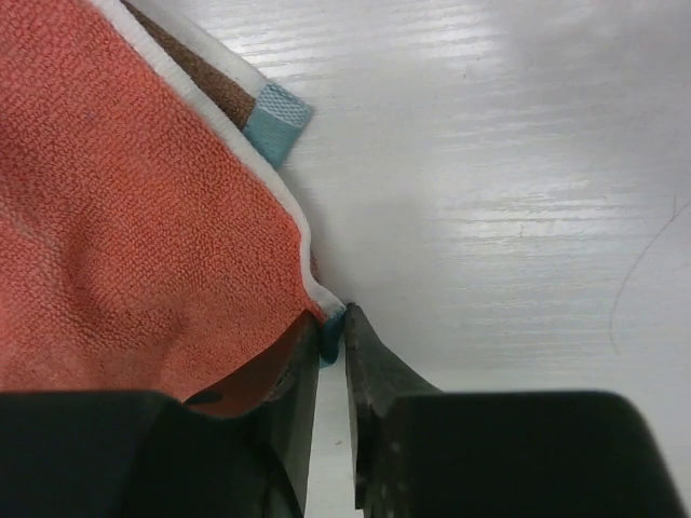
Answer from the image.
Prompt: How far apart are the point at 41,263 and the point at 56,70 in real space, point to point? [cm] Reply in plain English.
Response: Straight-line distance, the point at 41,263 to the point at 56,70: 6 centimetres.

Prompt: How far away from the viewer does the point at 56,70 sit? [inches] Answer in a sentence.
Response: The estimated depth of the point at 56,70 from the camera is 5 inches.

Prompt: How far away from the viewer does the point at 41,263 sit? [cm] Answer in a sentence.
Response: Along the camera's viewing axis, the point at 41,263 is 13 centimetres out.

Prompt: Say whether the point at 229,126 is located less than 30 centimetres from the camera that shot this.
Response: yes

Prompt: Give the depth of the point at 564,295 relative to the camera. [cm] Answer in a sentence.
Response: The point at 564,295 lies at roughly 14 centimetres from the camera.

